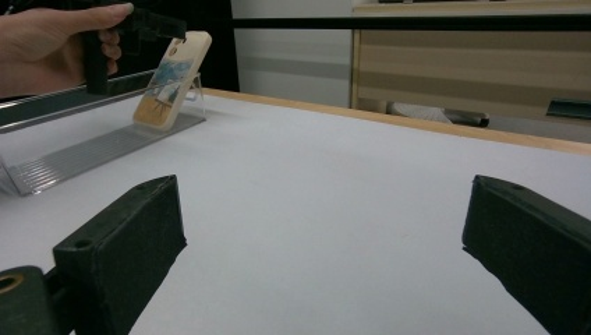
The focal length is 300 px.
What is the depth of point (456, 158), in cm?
33.7
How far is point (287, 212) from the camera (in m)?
0.27
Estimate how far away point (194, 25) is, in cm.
142.8
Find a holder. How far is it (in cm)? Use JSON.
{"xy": [89, 150], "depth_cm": 39.5}
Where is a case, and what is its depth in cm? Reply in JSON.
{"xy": [173, 80], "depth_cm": 44.1}
